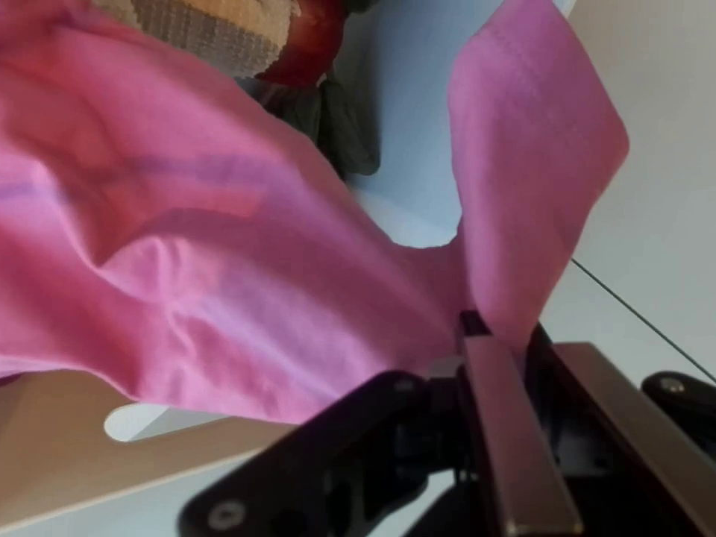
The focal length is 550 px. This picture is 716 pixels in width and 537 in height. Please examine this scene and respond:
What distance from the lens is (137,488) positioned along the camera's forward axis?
0.352m

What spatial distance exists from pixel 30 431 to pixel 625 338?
0.791 m

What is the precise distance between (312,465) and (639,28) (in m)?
1.068

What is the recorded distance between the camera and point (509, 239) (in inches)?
5.56

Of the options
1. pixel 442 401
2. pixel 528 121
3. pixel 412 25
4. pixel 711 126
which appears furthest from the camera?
pixel 711 126

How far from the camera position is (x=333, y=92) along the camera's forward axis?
0.345 meters

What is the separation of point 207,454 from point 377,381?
304 millimetres

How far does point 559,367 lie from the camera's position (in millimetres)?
128

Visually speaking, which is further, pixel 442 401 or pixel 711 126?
pixel 711 126

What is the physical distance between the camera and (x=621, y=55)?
0.926 meters

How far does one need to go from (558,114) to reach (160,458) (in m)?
0.339

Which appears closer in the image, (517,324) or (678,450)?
(678,450)

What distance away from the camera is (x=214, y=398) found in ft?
0.553

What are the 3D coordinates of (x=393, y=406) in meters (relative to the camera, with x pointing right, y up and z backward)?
(0.007, -0.028, -0.110)

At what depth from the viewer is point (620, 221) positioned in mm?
880

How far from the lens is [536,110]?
0.462ft

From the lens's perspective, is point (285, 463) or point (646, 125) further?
point (646, 125)

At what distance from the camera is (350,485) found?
0.320 ft

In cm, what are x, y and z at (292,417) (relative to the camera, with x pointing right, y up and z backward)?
(-1.9, -4.5, -16.6)

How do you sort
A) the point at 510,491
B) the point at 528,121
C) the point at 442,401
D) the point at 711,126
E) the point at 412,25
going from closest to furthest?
the point at 510,491 → the point at 442,401 → the point at 528,121 → the point at 412,25 → the point at 711,126

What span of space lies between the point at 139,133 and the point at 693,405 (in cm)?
16.5

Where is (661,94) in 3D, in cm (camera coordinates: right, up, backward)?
(51.8, 29.9, -90.1)
